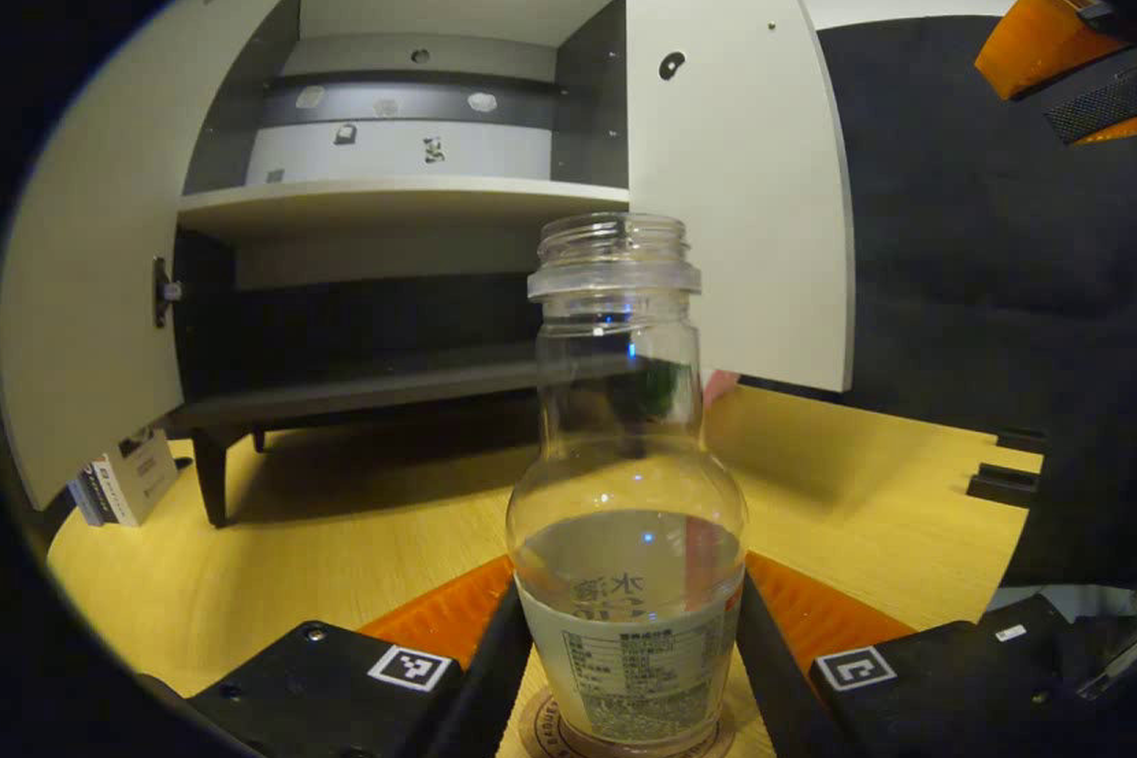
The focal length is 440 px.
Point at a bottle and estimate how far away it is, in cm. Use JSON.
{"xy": [626, 507], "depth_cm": 9.1}
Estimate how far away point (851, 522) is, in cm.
31.7
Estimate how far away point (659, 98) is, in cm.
37.0
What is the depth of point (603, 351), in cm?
9.2
